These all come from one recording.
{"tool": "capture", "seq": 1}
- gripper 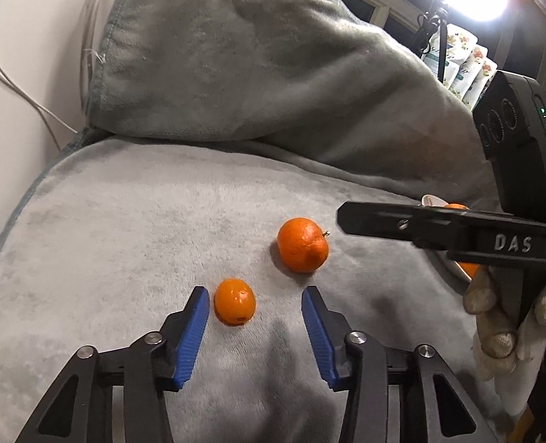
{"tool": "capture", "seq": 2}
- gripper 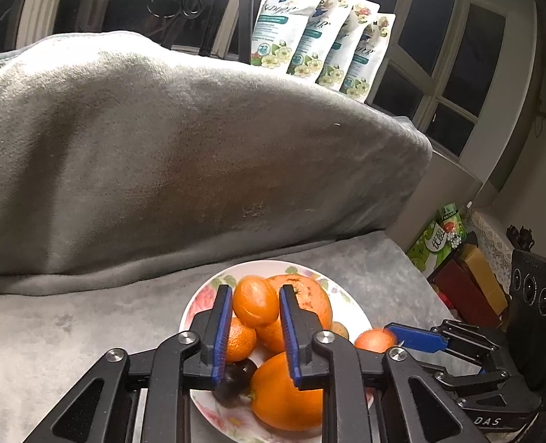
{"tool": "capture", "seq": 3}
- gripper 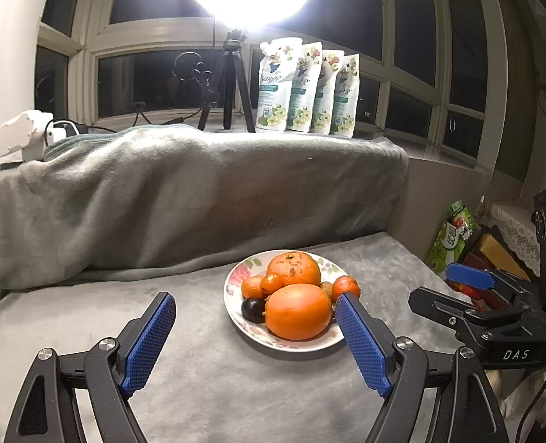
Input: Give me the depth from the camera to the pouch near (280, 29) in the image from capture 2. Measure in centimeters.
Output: 28.0
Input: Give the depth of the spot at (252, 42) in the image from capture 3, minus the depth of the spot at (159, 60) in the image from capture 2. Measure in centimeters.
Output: 74.2
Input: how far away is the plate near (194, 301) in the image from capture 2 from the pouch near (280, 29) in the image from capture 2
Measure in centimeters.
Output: 38.1
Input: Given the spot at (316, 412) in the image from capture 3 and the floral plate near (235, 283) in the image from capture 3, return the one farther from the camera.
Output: floral plate near (235, 283) in the image from capture 3
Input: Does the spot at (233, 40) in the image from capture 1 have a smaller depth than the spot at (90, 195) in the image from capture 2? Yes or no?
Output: no
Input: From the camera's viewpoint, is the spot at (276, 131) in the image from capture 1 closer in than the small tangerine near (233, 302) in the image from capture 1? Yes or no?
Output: no
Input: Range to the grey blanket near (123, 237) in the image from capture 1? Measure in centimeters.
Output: 14.8
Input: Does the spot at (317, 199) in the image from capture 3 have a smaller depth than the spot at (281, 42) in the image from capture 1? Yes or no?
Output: no
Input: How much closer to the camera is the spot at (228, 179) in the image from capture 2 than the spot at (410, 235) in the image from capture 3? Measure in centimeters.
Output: 43.6
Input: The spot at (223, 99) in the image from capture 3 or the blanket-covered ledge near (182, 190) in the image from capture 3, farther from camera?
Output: spot at (223, 99) in the image from capture 3
